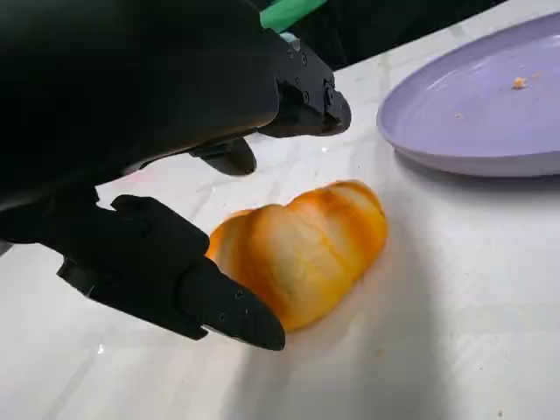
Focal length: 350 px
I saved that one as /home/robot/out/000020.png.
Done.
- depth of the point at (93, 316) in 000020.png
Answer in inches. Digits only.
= 10.0
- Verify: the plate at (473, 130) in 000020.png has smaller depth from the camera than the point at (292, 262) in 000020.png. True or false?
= False
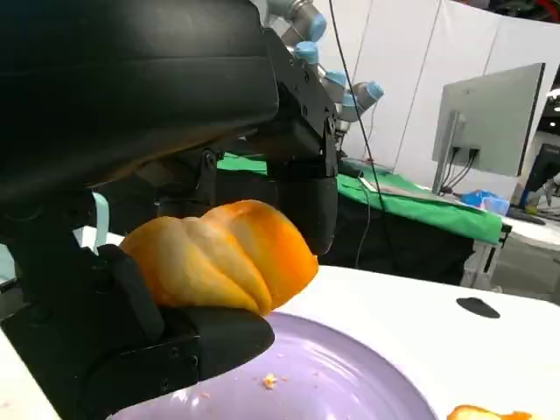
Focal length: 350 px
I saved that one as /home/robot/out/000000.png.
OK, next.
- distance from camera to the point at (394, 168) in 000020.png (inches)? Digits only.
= 9.2
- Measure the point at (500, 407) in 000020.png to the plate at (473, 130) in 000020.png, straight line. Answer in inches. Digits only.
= 6.8
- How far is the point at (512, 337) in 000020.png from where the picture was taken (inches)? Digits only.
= 4.7
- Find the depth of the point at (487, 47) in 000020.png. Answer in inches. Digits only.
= 10.7
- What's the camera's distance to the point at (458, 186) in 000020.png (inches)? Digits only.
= 7.6
